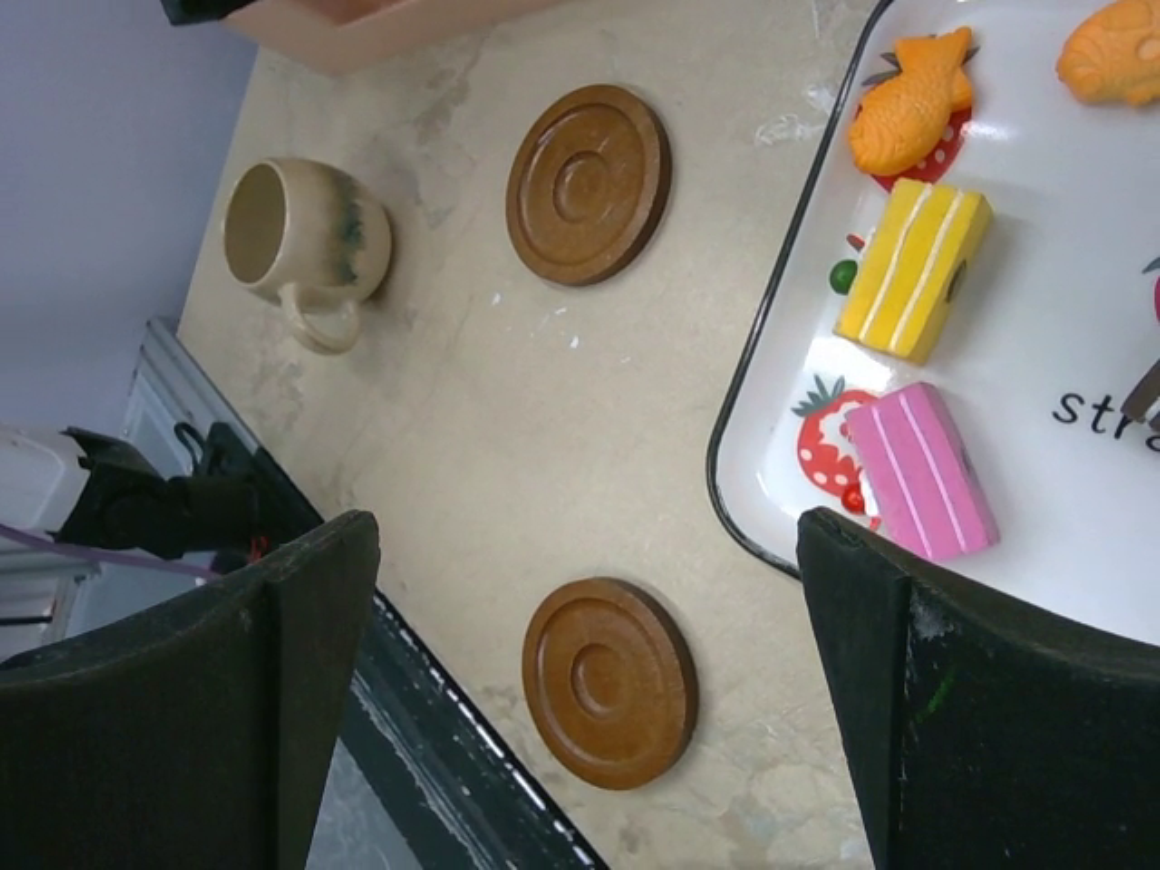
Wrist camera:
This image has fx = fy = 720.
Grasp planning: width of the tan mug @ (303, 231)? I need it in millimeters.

118 mm

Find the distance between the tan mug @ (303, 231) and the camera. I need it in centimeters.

44.7 cm

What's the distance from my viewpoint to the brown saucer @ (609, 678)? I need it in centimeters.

37.8 cm

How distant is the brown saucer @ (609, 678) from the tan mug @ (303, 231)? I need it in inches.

13.0 in

